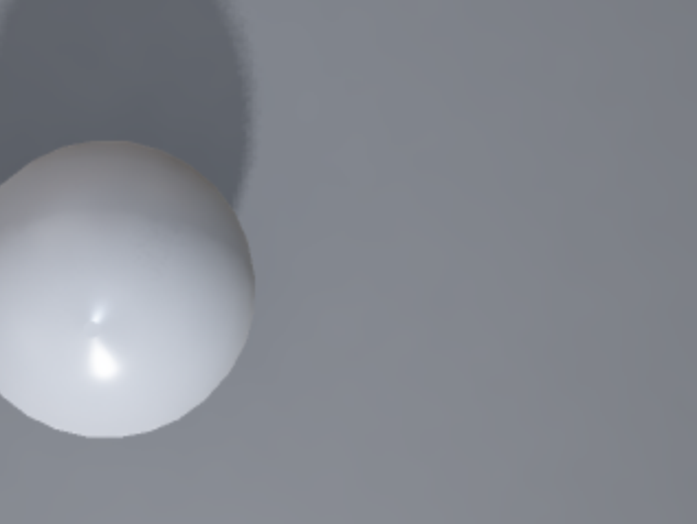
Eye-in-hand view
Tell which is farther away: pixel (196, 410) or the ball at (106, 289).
pixel (196, 410)
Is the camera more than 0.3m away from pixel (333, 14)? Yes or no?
No
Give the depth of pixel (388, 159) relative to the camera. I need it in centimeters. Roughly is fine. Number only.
20
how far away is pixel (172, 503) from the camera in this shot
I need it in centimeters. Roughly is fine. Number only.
21
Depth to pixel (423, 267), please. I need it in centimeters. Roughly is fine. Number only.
20
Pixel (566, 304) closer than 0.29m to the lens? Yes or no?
Yes
